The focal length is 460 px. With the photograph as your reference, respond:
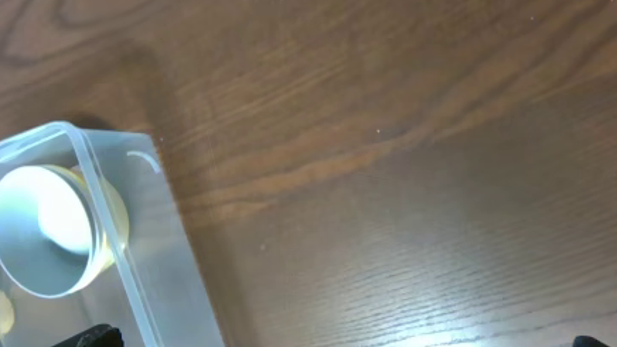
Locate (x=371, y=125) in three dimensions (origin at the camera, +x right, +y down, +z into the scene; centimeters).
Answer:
(5.1, -3.8, 36.7)

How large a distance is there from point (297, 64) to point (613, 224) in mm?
268

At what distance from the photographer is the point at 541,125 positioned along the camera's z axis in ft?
1.055

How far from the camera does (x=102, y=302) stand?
19.25 inches

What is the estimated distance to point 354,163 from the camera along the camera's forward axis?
375 millimetres

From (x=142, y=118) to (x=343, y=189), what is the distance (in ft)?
0.677

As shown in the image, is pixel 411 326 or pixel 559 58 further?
pixel 411 326

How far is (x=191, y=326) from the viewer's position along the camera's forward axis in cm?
40.9

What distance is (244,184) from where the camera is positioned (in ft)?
1.359

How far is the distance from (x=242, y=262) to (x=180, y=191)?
0.292ft

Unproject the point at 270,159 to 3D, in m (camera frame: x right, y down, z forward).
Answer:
(-0.032, -0.012, 0.402)

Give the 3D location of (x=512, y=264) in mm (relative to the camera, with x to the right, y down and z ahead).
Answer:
(156, 69, 337)

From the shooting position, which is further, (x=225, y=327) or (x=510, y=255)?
(x=225, y=327)

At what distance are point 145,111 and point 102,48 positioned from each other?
0.074m

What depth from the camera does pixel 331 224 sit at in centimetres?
38.7

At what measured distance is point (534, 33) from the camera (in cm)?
31.8

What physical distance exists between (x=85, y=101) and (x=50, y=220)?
4.78 inches

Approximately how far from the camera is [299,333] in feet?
1.341

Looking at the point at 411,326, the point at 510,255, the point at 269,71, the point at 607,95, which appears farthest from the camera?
the point at 269,71

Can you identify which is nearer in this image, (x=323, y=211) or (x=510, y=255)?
(x=510, y=255)

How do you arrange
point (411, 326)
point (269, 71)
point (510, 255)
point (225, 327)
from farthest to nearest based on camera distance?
point (225, 327), point (269, 71), point (411, 326), point (510, 255)

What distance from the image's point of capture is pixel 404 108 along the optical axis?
14.02 inches

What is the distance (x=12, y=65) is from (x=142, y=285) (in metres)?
0.297
